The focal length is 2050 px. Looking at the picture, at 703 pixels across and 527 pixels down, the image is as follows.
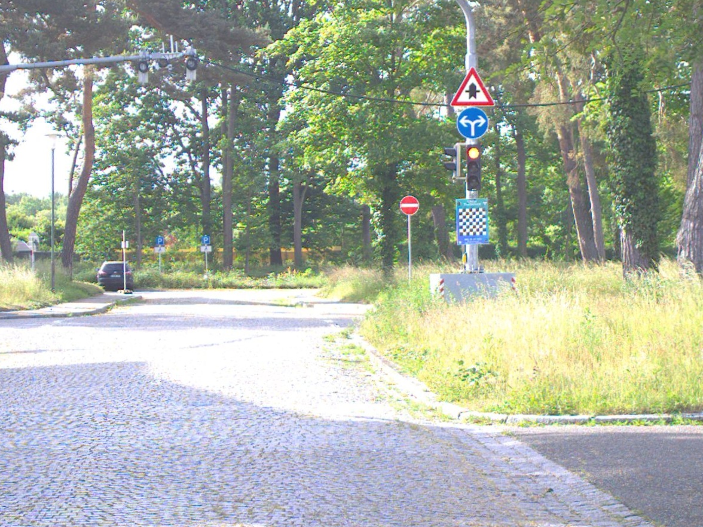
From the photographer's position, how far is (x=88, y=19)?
194ft

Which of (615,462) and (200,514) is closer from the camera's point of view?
(200,514)

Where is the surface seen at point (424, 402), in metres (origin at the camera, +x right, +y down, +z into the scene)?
(0.79, 1.49, 22.23)

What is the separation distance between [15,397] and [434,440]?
663cm

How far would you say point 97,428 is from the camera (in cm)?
1763

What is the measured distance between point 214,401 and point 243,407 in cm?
97

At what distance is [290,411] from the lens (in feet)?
63.8

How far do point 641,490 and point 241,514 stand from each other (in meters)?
3.13

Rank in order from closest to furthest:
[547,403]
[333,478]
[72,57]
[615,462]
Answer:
[333,478] < [615,462] < [547,403] < [72,57]

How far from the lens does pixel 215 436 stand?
1678cm

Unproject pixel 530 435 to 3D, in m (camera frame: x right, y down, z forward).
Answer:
(1.54, 1.48, 17.76)

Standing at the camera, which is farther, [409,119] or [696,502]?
[409,119]

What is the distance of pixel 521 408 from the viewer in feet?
64.5

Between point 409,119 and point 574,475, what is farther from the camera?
point 409,119

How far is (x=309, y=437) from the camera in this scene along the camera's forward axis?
16.8m

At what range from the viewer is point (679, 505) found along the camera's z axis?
1267cm

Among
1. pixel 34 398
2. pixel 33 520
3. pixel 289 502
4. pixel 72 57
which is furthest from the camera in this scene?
pixel 72 57

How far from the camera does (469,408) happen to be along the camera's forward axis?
67.1 feet

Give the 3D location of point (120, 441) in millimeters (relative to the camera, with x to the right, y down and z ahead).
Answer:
(-1841, 1414, 16252)

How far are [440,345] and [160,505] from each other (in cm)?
1596

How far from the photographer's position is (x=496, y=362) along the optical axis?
21695mm

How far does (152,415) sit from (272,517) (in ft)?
23.8

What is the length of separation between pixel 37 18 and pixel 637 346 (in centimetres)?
4105
